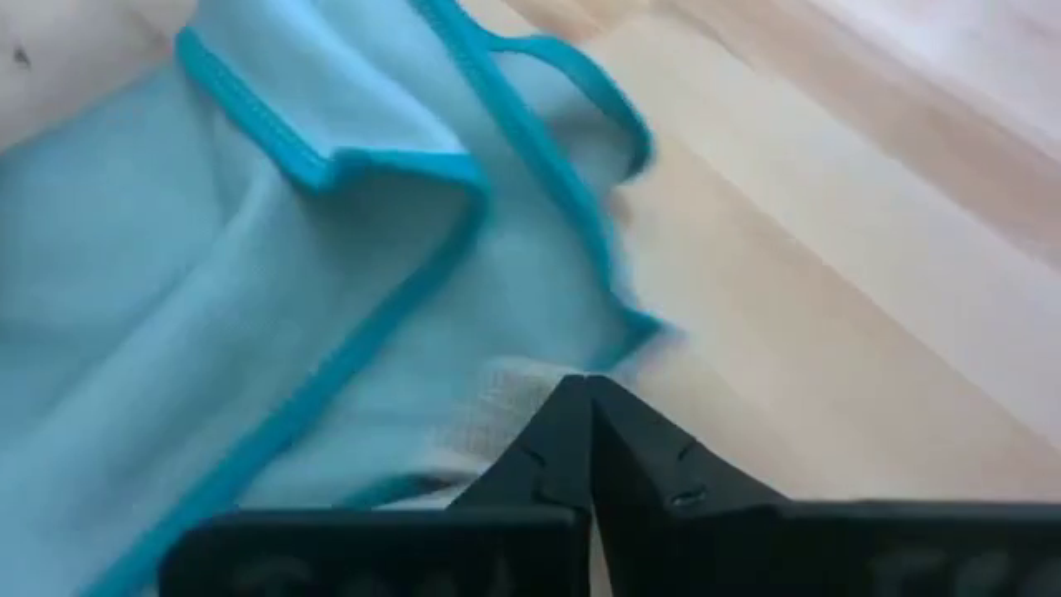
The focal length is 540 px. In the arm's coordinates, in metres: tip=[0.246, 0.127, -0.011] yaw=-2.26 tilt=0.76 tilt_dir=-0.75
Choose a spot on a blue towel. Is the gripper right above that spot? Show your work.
Blue towel: pixel (304, 229)
Spot straight below the gripper: (580, 400)
Offset right in the picture ≈ -0.063 m
Offset up in the picture ≈ 0.036 m
Picture right, in the arm's axes = (cos(yaw), sin(yaw)) = (cos(-2.26), sin(-2.26)) = (-0.636, -0.772)
Picture up, in the arm's axes = (-sin(yaw), cos(yaw)) = (0.772, -0.636)
Move = offset right × picture right + offset up × picture up = -0.063 × (-0.636, -0.772) + 0.036 × (0.772, -0.636) = (0.068, 0.026) m
Target = tip + move = (0.246, 0.127) + (0.068, 0.026) = (0.314, 0.153) m
Length of the move = √(0.068² + 0.026²) = 0.073 m
Lined up (within 0.02 m)? 0.073 ≥ 0.02, so no
